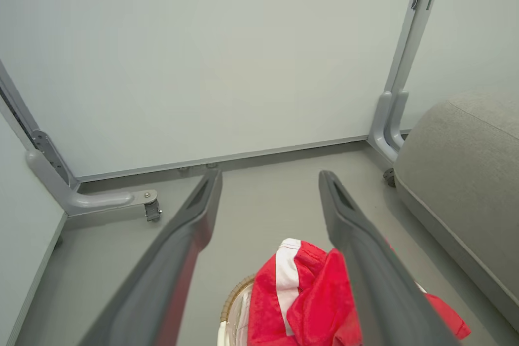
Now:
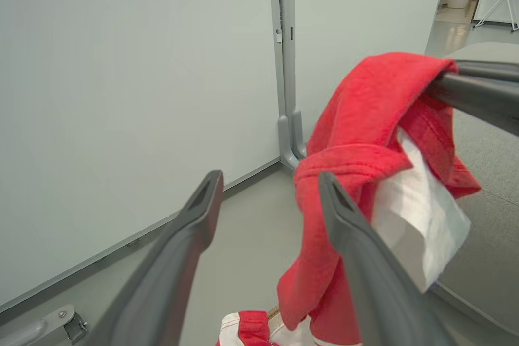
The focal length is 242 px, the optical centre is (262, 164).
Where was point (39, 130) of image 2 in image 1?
[178, 34]
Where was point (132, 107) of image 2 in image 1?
[255, 36]
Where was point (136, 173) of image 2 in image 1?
[237, 101]
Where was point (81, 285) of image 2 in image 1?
[163, 184]
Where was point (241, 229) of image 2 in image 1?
[308, 188]
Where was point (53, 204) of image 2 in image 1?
[167, 103]
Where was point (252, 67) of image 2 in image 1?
[376, 28]
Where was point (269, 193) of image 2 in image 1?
[345, 166]
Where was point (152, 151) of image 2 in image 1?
[256, 85]
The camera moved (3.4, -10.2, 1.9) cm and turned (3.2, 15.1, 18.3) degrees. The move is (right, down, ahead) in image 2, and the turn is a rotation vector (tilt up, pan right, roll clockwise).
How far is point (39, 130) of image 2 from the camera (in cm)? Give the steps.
Match in image 1: (178, 34)
Lens distortion: too large to triangulate
Depth: about 44.2 cm
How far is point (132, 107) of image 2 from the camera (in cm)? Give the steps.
Match in image 1: (255, 36)
Lens distortion: small
With the camera's turn undone = (255, 36) rotated by (-3.2, -15.1, -18.3) degrees = (151, 64)
Parallax in y = 64 - 107 = -43 px
Pixels from centre = 64 - 164 = -100 px
Depth = (focal length * move down - pixels from centre * move ahead) / parallax = (242 * (-10.2) - (-100) * 1.9) / (-43) = (-2468.4 - (-190)) / (-43) = -2278.4 / (-43) = 53.0 cm
